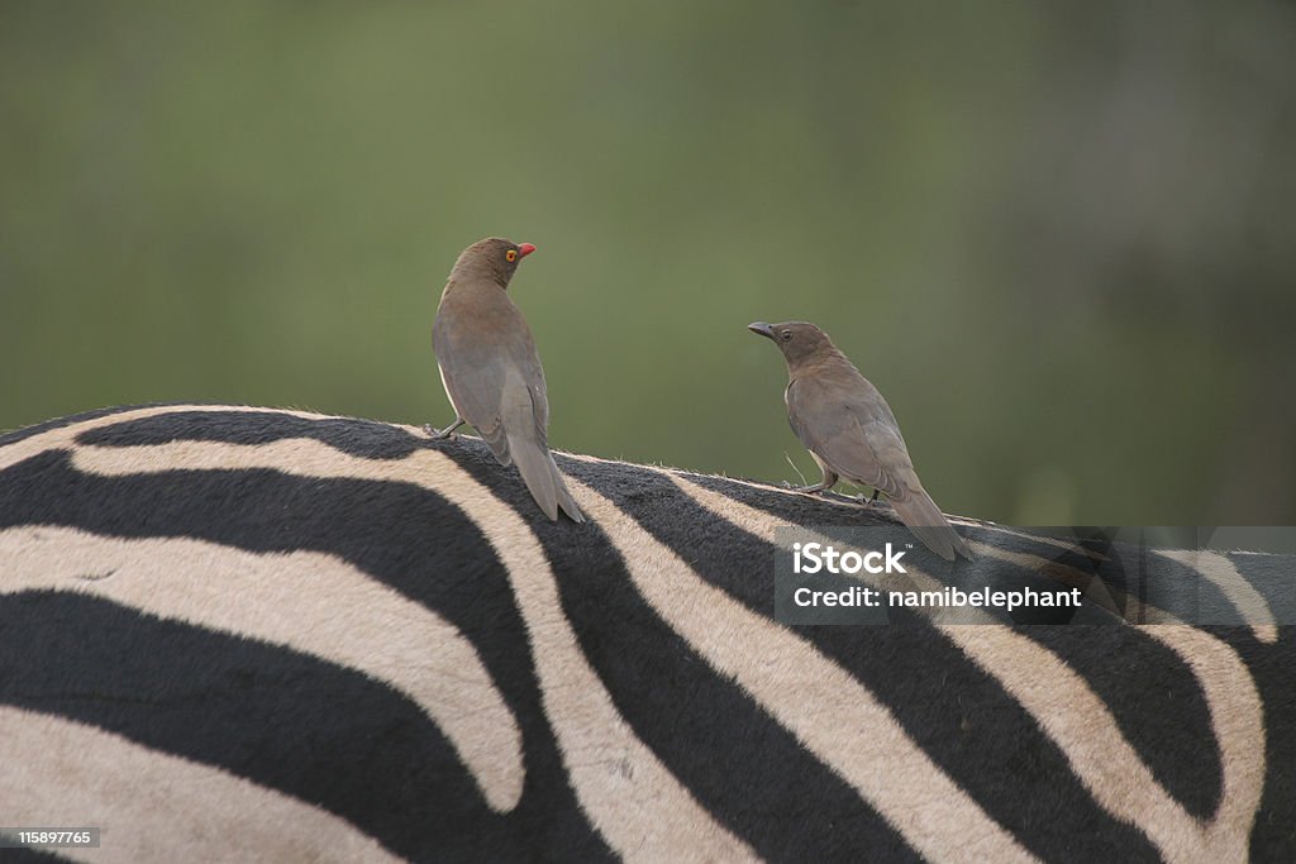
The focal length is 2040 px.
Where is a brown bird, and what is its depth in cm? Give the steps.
Pixel: (496, 370)
Endpoints: (466, 251), (546, 515)
Apparent size = √((546 − 466)² + (515 − 251)²) = 276 px
Physical size ≈ 16.8 cm
Depth = focal length × physical size / apparent size = 2040 × 16.8 / 276 = 124.2 cm
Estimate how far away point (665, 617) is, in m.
1.06
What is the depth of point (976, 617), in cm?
109.8
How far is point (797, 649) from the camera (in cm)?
106.8
